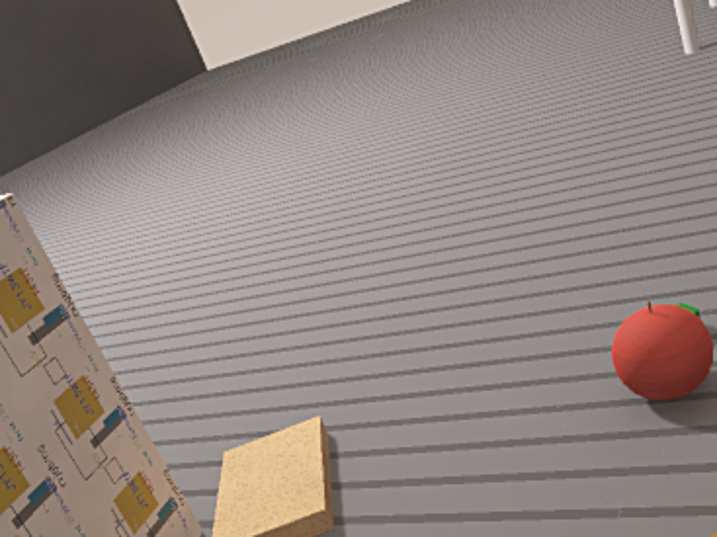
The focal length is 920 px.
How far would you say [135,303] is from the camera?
1525mm

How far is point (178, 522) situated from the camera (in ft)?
2.46

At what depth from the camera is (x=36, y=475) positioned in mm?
638

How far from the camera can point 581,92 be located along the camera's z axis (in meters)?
1.72
